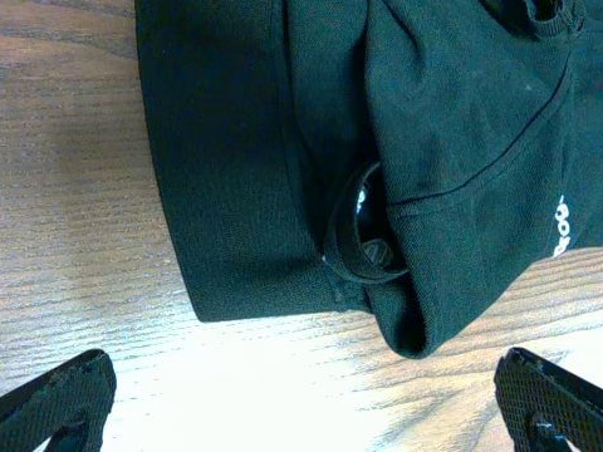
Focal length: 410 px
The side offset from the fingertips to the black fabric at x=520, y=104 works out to 11.6cm to the right.
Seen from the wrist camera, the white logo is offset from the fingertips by 14.1cm to the right.
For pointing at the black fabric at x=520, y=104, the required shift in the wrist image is up.
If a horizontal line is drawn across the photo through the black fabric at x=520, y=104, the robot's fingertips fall below it.
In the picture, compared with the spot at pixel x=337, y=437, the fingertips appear higher.
